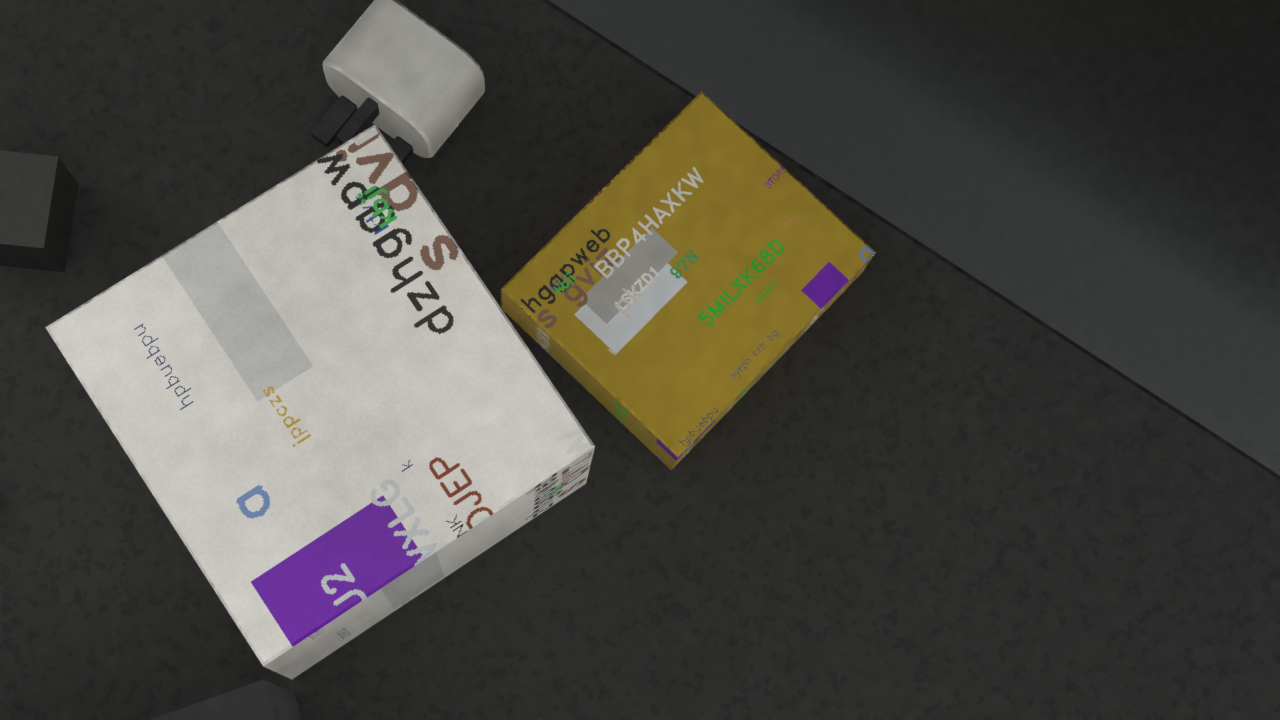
Q1. I want to know how far the surface at (x=182, y=360) is from the camera.
A1. 53.8 cm

Q2. The plug at pixel (x=398, y=82) is how far from the box at pixel (x=326, y=403)?
A2. 11.4 cm

Q3. How far is the plug at pixel (x=398, y=82) from me, looking through this camera?
A3. 59.9 cm

